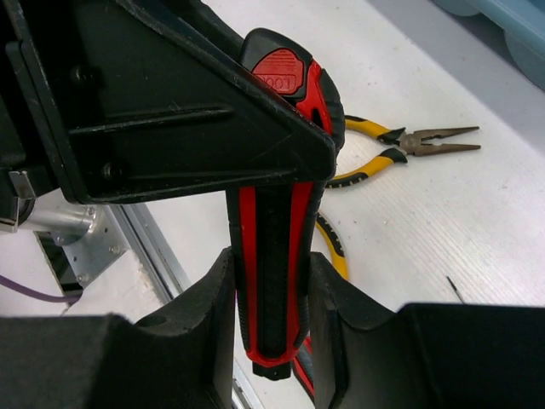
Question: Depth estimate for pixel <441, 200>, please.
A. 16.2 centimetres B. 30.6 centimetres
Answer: B.

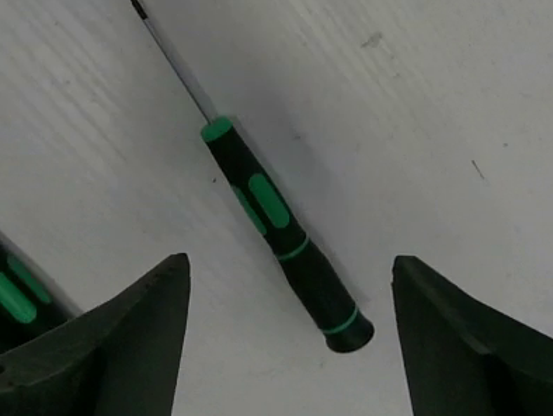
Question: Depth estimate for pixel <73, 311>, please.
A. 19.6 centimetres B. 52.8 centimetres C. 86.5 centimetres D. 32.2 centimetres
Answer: A.

